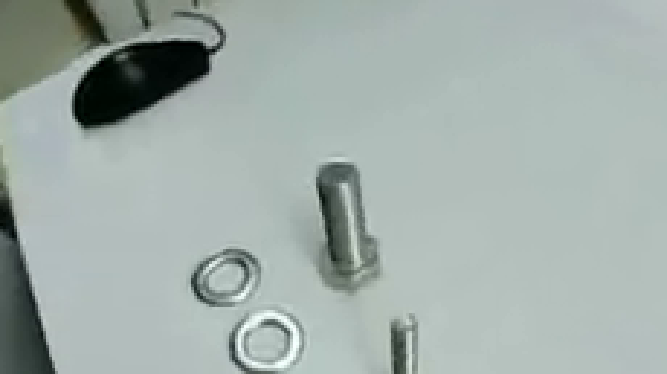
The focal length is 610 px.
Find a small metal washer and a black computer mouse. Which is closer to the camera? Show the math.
Small metal washer: pixel (256, 363), depth ~ 28.1 cm
Black computer mouse: pixel (140, 73), depth ~ 43.3 cm
Comparison: 28.1 < 43.3
Closer to the camera: small metal washer
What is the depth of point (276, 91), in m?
0.421
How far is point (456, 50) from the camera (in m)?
0.411
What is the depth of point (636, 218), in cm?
28.2
